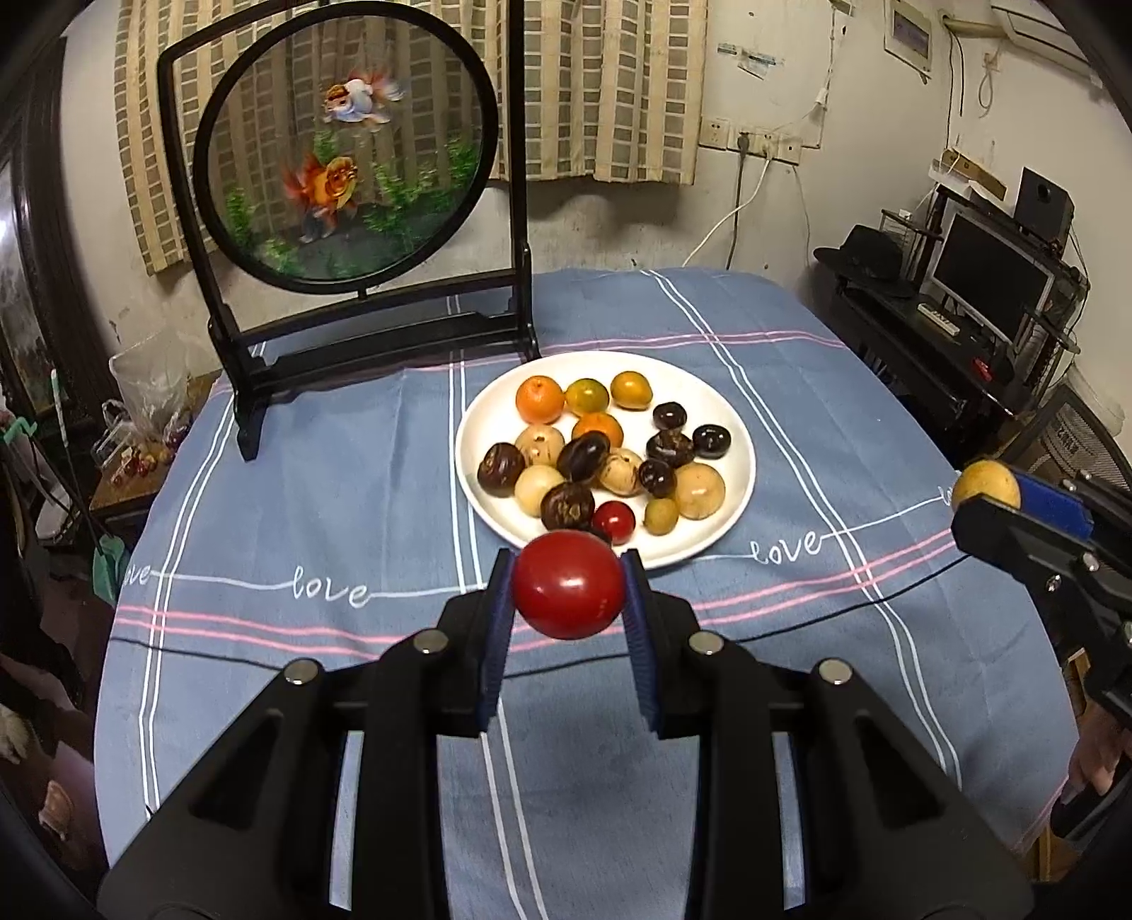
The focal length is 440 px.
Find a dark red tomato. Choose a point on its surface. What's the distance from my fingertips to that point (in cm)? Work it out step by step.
Where the fingertips would meet: at (564, 562), depth ≈ 13.1 cm
Dark red tomato: at (567, 582), depth ≈ 10.1 cm
Forward = object depth - fingertip depth = 10.1 - 13.1 = -3.0 cm
Right of the fingertips ≈ 0.1 cm
Down from the fingertips ≈ -0.3 cm
Straight-line distance = sqrt(forward^2 + right^2 + down^2) = sqrt((-3.0)^2 + 0.1^2 + (-0.3)^2) = 3.0 cm
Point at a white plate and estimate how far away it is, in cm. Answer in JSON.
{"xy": [493, 420], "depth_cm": 40.1}
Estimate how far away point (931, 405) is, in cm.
78.5
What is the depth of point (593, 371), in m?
0.45
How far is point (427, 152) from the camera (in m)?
0.32
